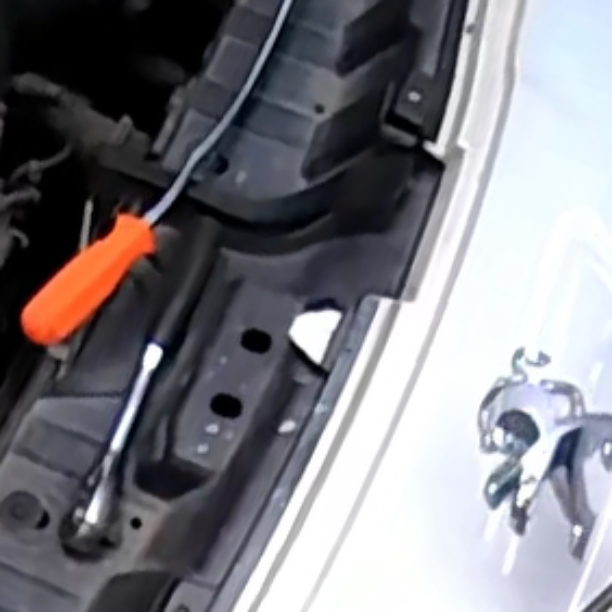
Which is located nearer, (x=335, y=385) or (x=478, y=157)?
(x=335, y=385)

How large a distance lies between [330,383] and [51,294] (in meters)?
0.152

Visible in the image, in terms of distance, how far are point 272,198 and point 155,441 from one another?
172 millimetres

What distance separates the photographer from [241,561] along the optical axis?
56.5 cm

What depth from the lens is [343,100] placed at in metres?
0.768

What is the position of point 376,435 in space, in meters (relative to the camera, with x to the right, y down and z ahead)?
(0.033, 0.061, 0.601)

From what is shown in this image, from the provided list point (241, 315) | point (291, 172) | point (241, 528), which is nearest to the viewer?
point (241, 528)

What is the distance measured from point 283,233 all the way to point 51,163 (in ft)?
0.795

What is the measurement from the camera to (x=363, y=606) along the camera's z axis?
583 mm

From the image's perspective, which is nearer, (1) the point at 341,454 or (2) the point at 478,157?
(1) the point at 341,454

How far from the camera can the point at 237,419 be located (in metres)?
0.624

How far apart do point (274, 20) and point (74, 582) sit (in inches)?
14.64

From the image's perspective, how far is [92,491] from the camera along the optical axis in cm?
62.8

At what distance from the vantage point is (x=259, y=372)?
645 mm

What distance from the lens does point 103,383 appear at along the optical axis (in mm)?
683

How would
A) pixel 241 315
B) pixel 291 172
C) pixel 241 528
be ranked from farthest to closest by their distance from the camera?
pixel 291 172 → pixel 241 315 → pixel 241 528

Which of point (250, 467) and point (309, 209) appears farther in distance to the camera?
point (309, 209)

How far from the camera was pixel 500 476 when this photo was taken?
610 millimetres

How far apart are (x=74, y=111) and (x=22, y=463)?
1.009 ft

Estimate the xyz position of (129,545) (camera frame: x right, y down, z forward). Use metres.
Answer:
(-0.091, 0.123, 0.638)

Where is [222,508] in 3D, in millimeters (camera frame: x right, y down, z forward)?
(-39, 95, 586)

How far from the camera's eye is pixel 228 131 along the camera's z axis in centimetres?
76.8

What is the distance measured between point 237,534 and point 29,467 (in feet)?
0.472
